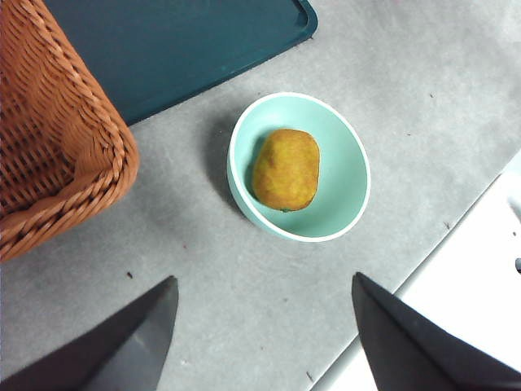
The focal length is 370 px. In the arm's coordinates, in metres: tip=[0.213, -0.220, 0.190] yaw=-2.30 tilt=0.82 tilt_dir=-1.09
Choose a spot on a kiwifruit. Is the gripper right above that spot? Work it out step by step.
Kiwifruit: at (285, 170)
Spot straight below the gripper: (187, 320)
Offset right in the picture ≈ 0.059 m
Offset up in the picture ≈ 0.108 m
Picture right, in the arm's axes = (cos(yaw), sin(yaw)) = (cos(-2.30), sin(-2.30)) = (-0.666, -0.746)
Picture up, in the arm's axes = (-sin(yaw), cos(yaw)) = (0.746, -0.666)
Move = offset right × picture right + offset up × picture up = 0.059 × (-0.666, -0.746) + 0.108 × (0.746, -0.666) = (0.041, -0.116) m
New position = tip + move = (0.213, -0.220) + (0.041, -0.116) = (0.254, -0.336) m
Length of the move = √(0.041² + (-0.116)²) = 0.123 m
Lined up (within 0.02 m)? 0.123 ≥ 0.02, so no
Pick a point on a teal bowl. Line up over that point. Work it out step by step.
Teal bowl: at (347, 191)
Spot straight below the gripper: (187, 320)
Offset right in the picture ≈ 0.120 m
Offset up in the picture ≈ 0.102 m
Picture right, in the arm's axes = (cos(yaw), sin(yaw)) = (cos(-2.30), sin(-2.30)) = (-0.666, -0.746)
Picture up, in the arm's axes = (-sin(yaw), cos(yaw)) = (0.746, -0.666)
Move = offset right × picture right + offset up × picture up = 0.120 × (-0.666, -0.746) + 0.102 × (0.746, -0.666) = (-0.004, -0.157) m
New position = tip + move = (0.213, -0.220) + (-0.004, -0.157) = (0.209, -0.377) m
Length of the move = √((-0.004)² + (-0.157)²) = 0.157 m
Lined up already (within 0.02 m)? 0.157 ≥ 0.02, so no
